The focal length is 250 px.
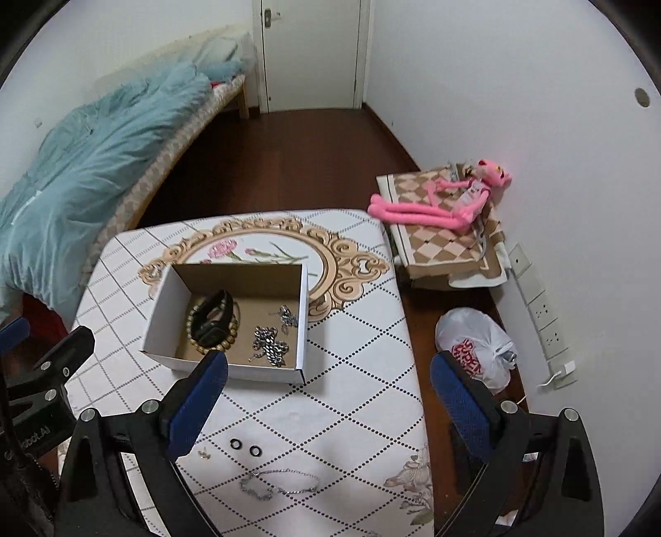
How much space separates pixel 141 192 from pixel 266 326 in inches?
22.89

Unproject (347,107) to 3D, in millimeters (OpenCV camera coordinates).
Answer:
(171, -1608, 1965)

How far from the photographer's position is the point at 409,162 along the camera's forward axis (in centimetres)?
131.5

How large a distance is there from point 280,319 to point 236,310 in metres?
0.061

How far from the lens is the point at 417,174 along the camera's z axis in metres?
0.887

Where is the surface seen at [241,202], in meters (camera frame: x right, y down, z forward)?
(-0.424, -0.384, 1.155)

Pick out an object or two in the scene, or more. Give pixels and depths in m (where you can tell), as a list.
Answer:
- blue quilt (83, 165)
- table (351, 372): 0.283 m
- open cardboard box (159, 314): 0.252 m
- pink plush toy (452, 222): 0.732 m
- thin silver chain bracelet (281, 483)
- white plastic bag (475, 343): 0.584 m

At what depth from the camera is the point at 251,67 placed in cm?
145.6

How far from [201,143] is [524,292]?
7.011ft

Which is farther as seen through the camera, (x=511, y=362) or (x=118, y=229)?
(x=511, y=362)

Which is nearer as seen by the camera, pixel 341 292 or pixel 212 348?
pixel 212 348

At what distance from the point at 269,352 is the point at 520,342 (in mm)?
746

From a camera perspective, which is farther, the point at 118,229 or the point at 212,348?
the point at 118,229

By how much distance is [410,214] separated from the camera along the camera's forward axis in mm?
757

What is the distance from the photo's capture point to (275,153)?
1435 millimetres

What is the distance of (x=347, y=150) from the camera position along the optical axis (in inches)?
57.97

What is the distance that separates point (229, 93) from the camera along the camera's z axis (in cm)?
116.7

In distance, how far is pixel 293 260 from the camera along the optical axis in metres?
0.374
